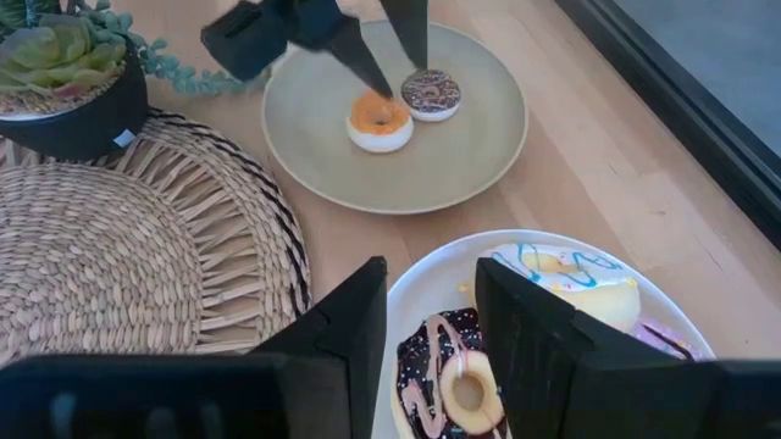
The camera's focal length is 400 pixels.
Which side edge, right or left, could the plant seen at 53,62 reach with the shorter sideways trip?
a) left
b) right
a)
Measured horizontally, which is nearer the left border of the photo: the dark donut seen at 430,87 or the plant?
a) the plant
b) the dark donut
a)
